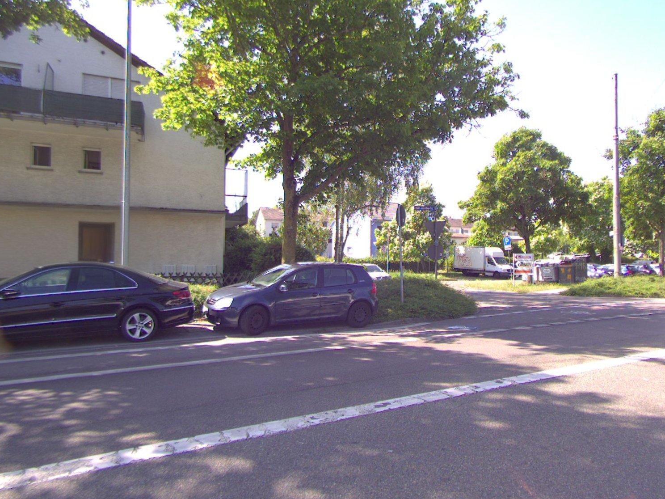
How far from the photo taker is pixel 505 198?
27.2 metres

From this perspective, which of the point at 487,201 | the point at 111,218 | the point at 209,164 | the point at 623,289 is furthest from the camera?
the point at 487,201

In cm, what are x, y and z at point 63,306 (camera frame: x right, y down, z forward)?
(-475, 97, 799)

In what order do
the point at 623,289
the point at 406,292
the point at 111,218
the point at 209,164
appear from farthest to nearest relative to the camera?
the point at 623,289 → the point at 209,164 → the point at 111,218 → the point at 406,292

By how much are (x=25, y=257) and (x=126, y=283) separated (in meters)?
10.7

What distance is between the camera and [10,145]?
16.1 m

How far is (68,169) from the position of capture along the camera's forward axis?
16719 mm

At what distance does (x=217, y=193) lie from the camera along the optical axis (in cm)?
1857

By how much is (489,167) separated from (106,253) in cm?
2194

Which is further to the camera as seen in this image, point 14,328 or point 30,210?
point 30,210

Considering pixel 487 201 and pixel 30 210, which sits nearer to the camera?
pixel 30 210

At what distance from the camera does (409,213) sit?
43916 millimetres

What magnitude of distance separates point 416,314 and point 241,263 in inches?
390

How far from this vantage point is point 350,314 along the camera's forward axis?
10481 millimetres

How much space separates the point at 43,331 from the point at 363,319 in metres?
6.38

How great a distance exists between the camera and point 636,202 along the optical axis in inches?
849

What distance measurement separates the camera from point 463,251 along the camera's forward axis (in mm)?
47190

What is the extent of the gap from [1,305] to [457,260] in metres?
44.8

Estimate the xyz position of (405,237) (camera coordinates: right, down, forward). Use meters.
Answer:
(8.25, -1.35, 49.27)

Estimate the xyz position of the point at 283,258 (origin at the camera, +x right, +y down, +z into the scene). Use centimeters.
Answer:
(-145, 26, 1310)

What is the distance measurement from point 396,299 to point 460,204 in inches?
724

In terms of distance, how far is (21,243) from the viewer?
16.3m

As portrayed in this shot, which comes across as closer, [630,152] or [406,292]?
[406,292]
